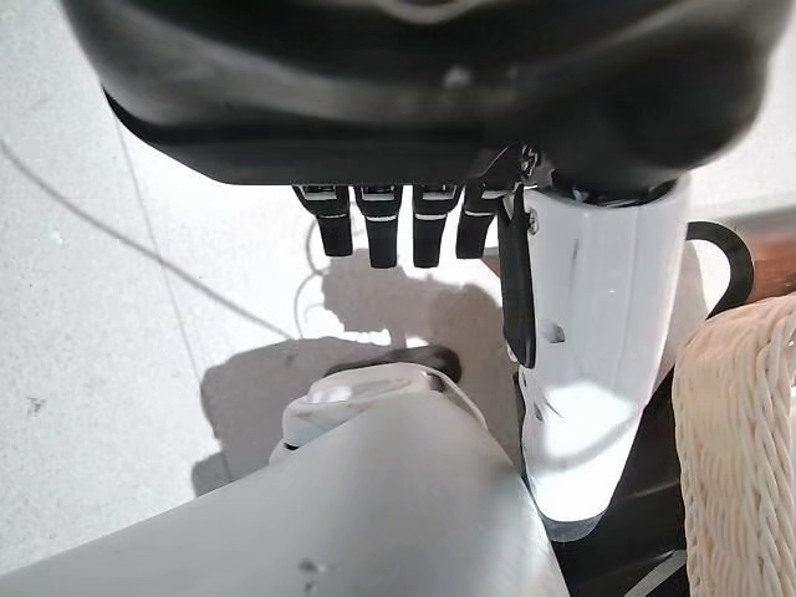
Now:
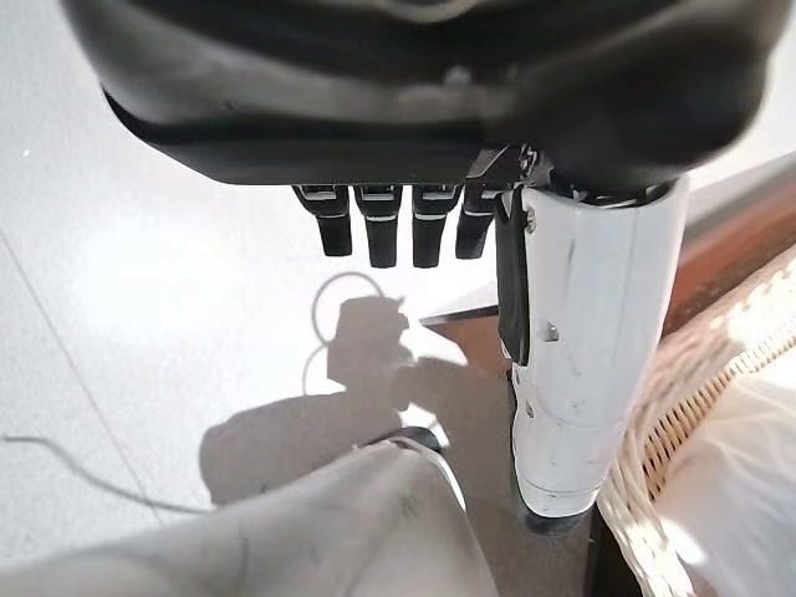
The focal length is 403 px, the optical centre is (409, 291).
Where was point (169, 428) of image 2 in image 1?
[216, 278]
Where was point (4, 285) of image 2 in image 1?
[88, 93]
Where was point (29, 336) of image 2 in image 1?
[103, 150]
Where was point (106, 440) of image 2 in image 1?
[156, 271]
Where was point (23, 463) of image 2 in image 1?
[76, 268]
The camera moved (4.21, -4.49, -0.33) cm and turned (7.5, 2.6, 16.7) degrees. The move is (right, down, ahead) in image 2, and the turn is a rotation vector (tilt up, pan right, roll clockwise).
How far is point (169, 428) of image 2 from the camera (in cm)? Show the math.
Same point in image 1: (216, 278)
Lens distortion: small
Without the rotation = (216, 278) rotated by (-7.5, -2.6, -16.7) degrees = (203, 391)
Parallax in y = 391 - 428 = -37 px
Pixels from centre = 391 - 291 = 100 px
Depth = (focal length * move down - pixels from centre * move ahead) / parallax = (403 * (-4.49) - 100 * (-0.33)) / (-37) = (-1809.47 - (-33)) / (-37) = -1776.47 / (-37) = 48.0 cm
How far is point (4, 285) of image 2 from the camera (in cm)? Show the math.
Same point in image 1: (88, 93)
Lens distortion: small
Without the rotation = (88, 93) rotated by (-7.5, -2.6, -16.7) degrees = (34, 248)
Parallax in y = 248 - 285 = -37 px
Pixels from centre = 248 - 291 = -43 px
Depth = (focal length * move down - pixels from centre * move ahead) / parallax = (403 * (-4.49) - (-43) * (-0.33)) / (-37) = (-1809.47 - 14.19) / (-37) = -1823.66 / (-37) = 49.3 cm
